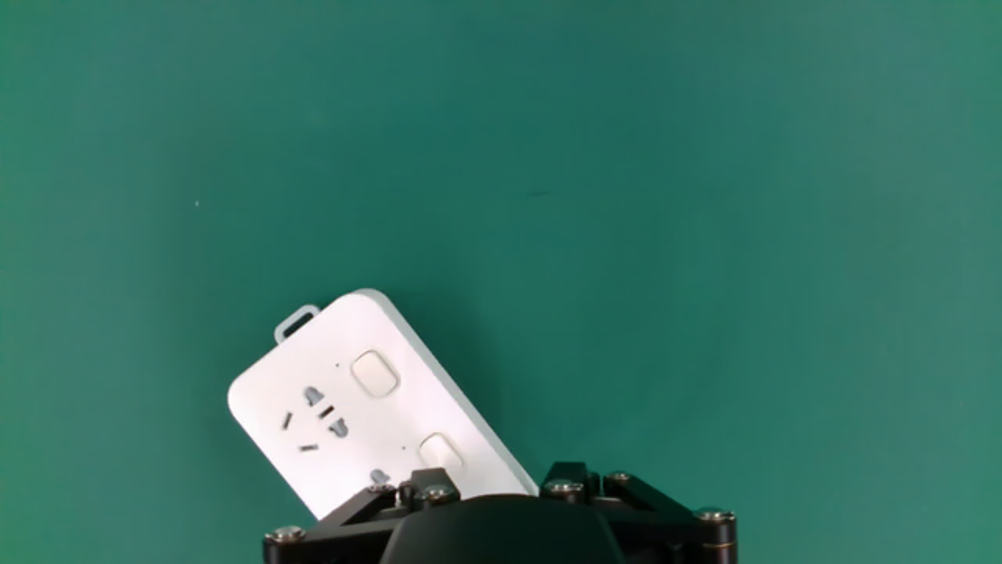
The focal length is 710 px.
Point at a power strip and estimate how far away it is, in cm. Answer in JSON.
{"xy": [353, 409], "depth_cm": 28.2}
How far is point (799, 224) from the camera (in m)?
0.304
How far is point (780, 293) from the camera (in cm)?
30.6
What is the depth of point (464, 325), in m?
0.307
